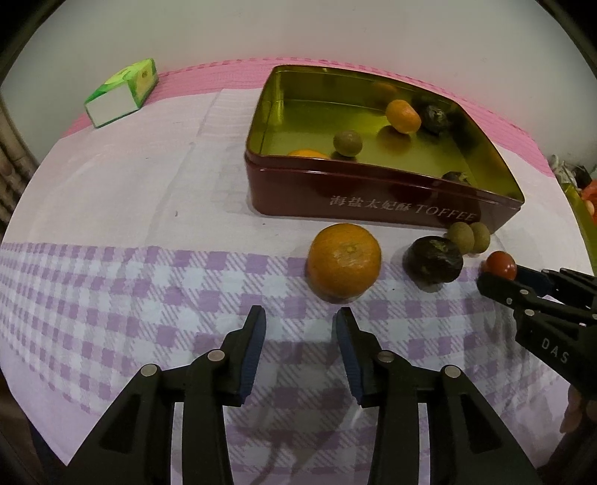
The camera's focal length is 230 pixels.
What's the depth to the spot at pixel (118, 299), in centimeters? around 12.2 centimeters
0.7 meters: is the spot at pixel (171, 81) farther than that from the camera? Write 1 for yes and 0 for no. 0
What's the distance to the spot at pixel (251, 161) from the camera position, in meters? around 0.121 meters
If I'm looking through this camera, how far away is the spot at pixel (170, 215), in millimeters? around 153 millimeters
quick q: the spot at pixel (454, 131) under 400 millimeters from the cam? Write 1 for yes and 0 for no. 1
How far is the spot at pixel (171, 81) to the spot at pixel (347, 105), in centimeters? around 32.3 centimeters
